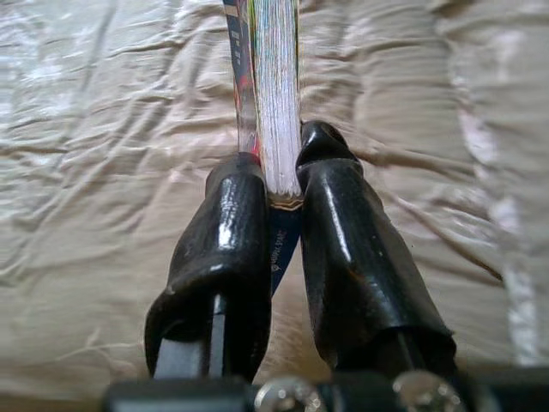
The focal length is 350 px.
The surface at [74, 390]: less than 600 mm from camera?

Yes.

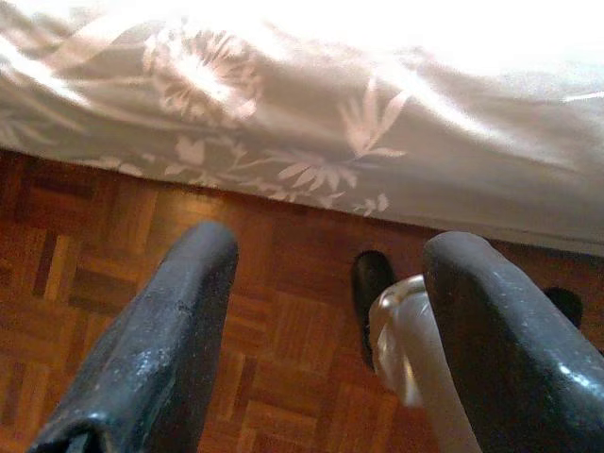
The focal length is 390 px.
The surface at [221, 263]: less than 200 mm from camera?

Yes.

